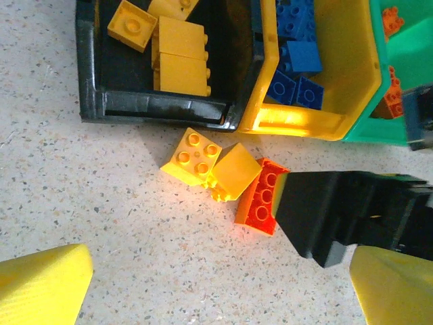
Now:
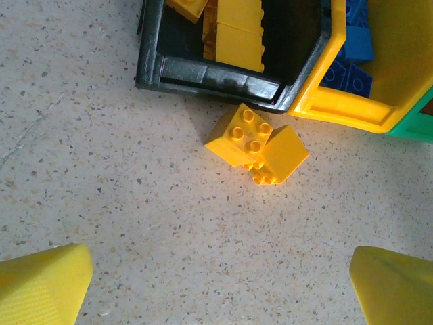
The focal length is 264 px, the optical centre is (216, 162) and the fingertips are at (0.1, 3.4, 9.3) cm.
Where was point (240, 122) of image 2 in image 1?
[186, 146]
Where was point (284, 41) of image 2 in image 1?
[228, 63]
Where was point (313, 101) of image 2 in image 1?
[260, 117]
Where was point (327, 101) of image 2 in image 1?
[275, 117]
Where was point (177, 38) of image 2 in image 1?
[126, 68]
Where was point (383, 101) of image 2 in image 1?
[333, 111]
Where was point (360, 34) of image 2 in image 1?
[307, 48]
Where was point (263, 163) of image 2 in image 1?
[216, 182]
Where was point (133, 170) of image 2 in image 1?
[89, 199]
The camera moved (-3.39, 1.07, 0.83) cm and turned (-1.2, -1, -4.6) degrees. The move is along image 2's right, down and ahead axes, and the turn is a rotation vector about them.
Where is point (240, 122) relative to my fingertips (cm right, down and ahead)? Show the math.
Match in image 1: (186, 146)
Lens distortion: small
With the camera's turn undone = (186, 146) rotated by (1.2, 1, 4.6) degrees = (192, 138)
Disparity in x = 192 − 240 = -48 px
Pixels from centre = 192 − 216 = -24 px
Depth = (focal length × move right − pixels from centre × move ahead) ÷ disparity = (264 × (-3.39) − (-24) × 0.83) ÷ (-48) = (-894.96 − (-19.92)) ÷ (-48) = -875.04 ÷ (-48) = 18.2 cm
Right of the camera = (x − centre x) × depth ÷ focal length = (240 − 216) × 18.2 ÷ 264 = 1.7 cm
Down from the camera = (y − centre y) × depth ÷ focal length = (122 − 162) × 18.2 ÷ 264 = -2.8 cm
Offset = (right, down, depth) − fingertips = (1.7, -2.8, 18.2) − (0.1, 3.4, 9.3) = (1.6, -6.2, 8.9) cm
If I closed now, would that point be between the fingertips? no
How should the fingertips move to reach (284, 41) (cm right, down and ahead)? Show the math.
Match in image 1: (228, 63)
Lens distortion: small
With the camera's turn undone = (228, 63) rotated by (1.2, 1, 4.6) degrees = (241, 58)
Disparity in x = 241 − 284 = -43 px
Pixels from centre = 241 − 216 = 25 px
Depth = (focal length × move right − pixels from centre × move ahead) ÷ disparity = (264 × (-3.39) − 25 × 0.83) ÷ (-43) = (-894.96 − 20.75) ÷ (-43) = -915.71 ÷ (-43) = 21.3 cm
Right of the camera = (x − centre x) × depth ÷ focal length = (284 − 216) × 21.3 ÷ 264 = 5.5 cm
Down from the camera = (y − centre y) × depth ÷ focal length = (41 − 162) × 21.3 ÷ 264 = -9.8 cm
Offset = (right, down, depth) − fingertips = (5.5, -9.8, 21.3) − (0.1, 3.4, 9.3) = (5.4, -13.2, 12.0) cm
If I closed now, would that point be between the fingertips? no
